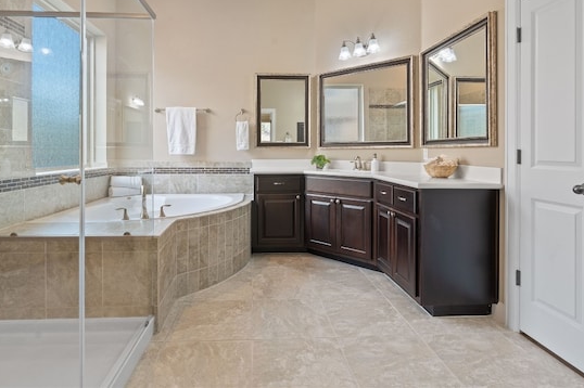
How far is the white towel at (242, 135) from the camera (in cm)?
358.6
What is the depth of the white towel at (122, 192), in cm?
224.4
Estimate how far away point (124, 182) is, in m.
2.379
